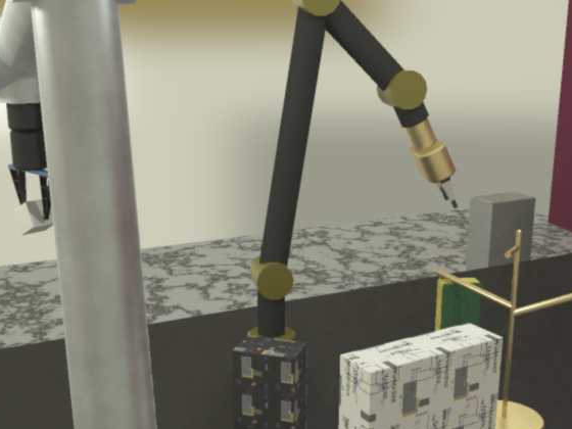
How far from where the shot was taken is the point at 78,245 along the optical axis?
71.7 centimetres

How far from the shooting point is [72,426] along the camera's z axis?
1233 millimetres

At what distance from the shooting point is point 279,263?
1.487 m

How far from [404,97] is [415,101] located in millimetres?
23

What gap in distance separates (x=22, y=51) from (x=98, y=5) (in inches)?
12.53

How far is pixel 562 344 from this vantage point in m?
1.582

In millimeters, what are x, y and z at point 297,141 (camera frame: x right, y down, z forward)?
(22, -138, 1443)

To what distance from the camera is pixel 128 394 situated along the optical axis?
2.412ft

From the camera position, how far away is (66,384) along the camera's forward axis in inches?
54.53

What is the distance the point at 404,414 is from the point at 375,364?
2.72 inches

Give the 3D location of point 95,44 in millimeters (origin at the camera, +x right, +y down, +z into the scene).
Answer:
(-177, -158, 709)

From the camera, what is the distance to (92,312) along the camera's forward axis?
2.368ft

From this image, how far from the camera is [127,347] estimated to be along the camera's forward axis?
0.734 metres

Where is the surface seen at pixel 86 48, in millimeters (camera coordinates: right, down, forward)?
(-185, -154, 705)

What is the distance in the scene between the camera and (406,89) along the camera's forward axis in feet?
4.797
